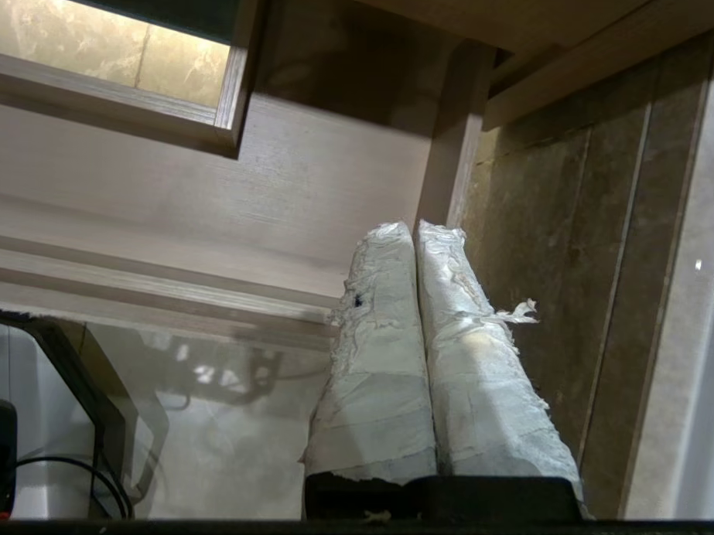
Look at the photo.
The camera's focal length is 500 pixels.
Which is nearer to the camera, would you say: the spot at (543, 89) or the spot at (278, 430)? spot at (543, 89)
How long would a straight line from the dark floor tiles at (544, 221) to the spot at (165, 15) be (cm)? 48.3
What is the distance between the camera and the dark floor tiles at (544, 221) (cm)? 54.9
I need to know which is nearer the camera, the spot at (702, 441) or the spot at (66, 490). spot at (702, 441)
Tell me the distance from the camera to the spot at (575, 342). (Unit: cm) 46.5
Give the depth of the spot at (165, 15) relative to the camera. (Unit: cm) 55.3
